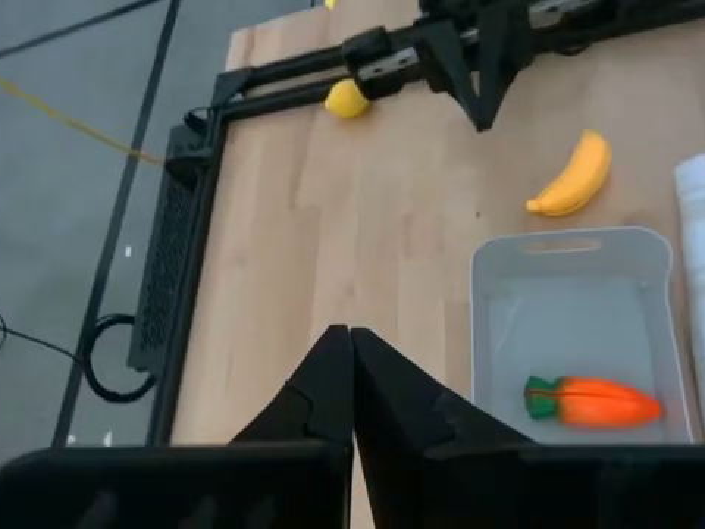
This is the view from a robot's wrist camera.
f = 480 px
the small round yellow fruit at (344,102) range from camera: 23 inches.
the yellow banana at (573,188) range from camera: 17 inches.
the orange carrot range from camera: 14 inches.
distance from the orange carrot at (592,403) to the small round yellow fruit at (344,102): 17 inches.
